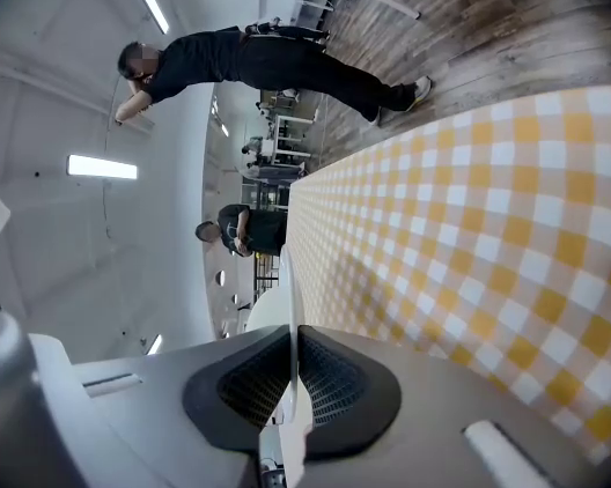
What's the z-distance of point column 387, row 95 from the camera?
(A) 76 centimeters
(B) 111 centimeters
A
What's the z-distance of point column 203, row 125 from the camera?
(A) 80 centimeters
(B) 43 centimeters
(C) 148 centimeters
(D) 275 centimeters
D
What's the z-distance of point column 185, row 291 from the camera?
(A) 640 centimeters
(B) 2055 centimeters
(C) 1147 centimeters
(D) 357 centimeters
D
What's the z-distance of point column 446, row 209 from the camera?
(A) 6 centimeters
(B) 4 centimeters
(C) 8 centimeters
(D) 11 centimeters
C
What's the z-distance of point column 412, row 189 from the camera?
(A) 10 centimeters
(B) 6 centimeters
A
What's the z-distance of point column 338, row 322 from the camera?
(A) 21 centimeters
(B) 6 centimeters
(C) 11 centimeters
A
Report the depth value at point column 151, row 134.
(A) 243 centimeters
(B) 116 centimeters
A
